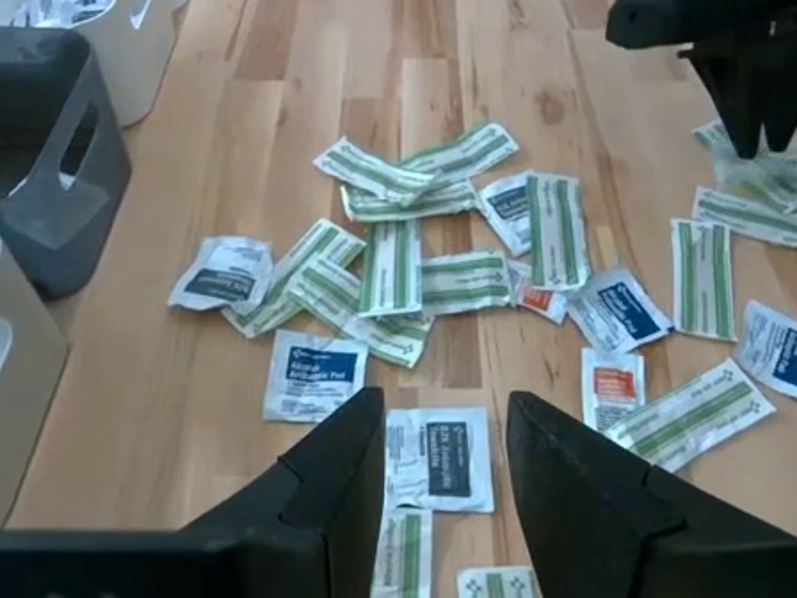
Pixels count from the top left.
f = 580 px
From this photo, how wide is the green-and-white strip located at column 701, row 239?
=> around 35 millimetres
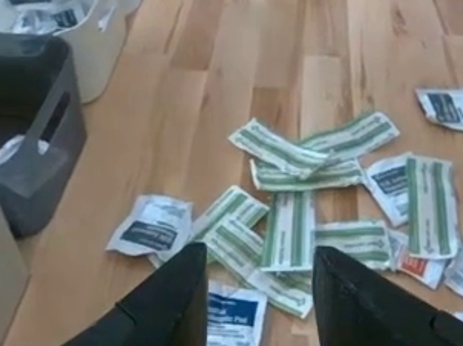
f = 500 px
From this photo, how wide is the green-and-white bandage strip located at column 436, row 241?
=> around 33 millimetres
